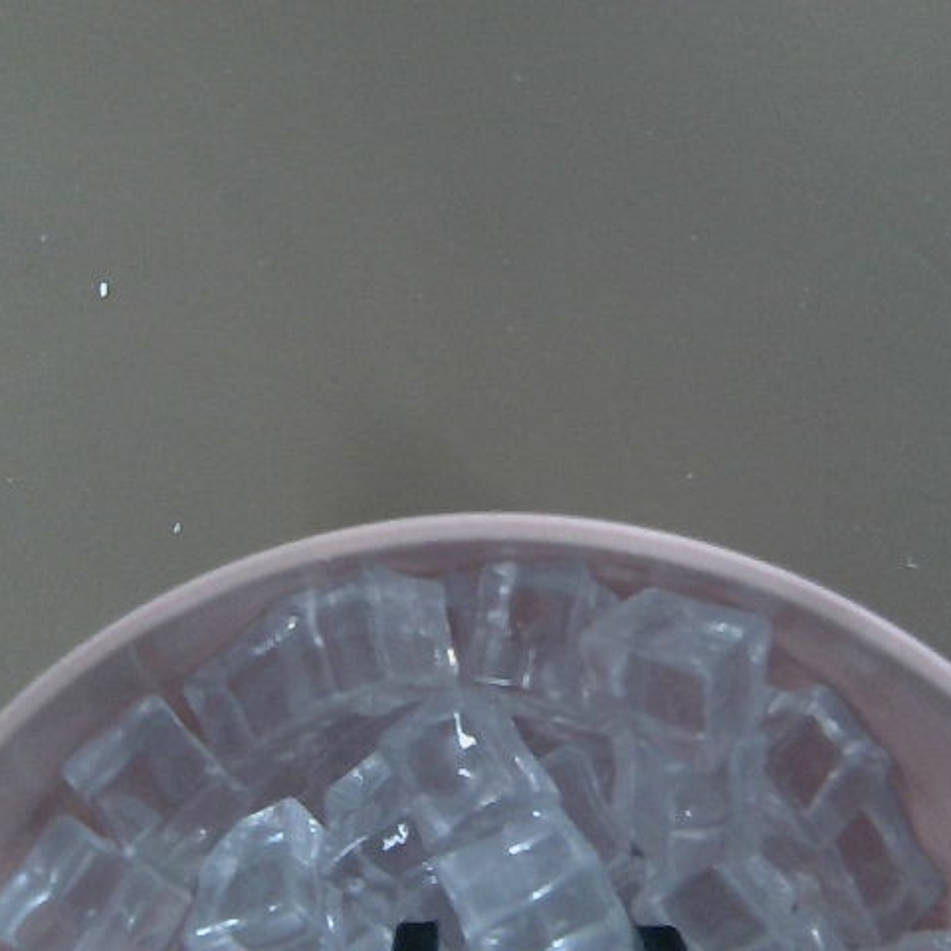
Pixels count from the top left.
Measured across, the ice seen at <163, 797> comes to 0.03 meters.
